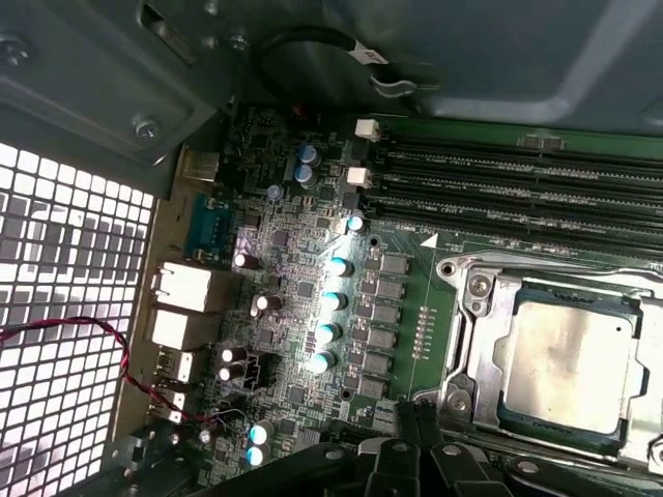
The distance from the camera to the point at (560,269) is 15.2 centimeters.
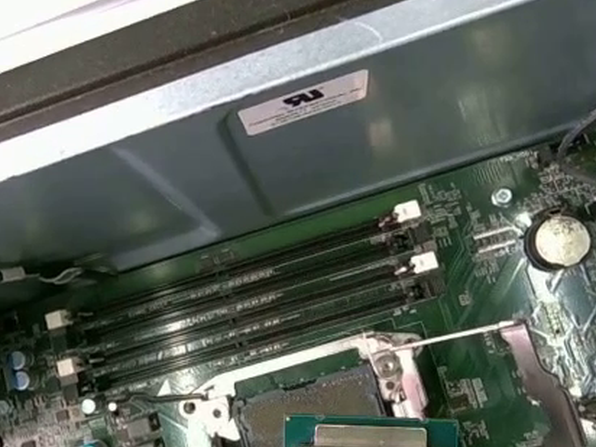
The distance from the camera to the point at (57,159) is 9.7 centimeters.
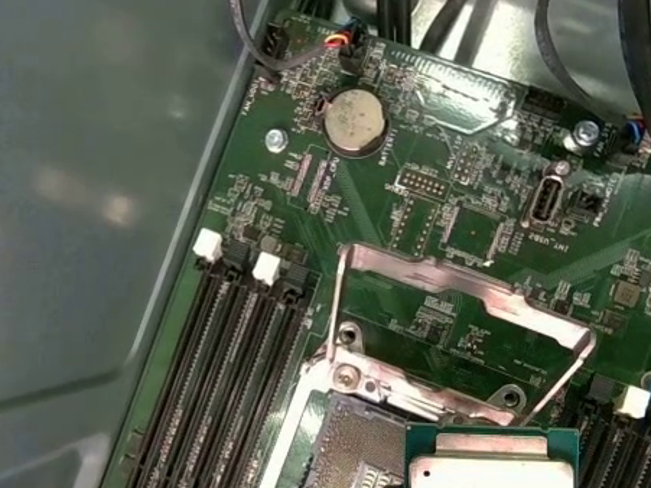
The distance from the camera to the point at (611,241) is 17.5 centimeters.
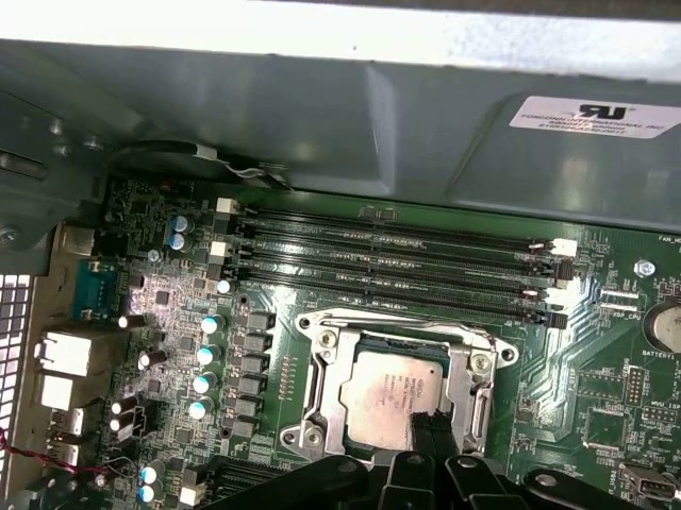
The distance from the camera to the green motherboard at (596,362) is 18.3 centimeters.
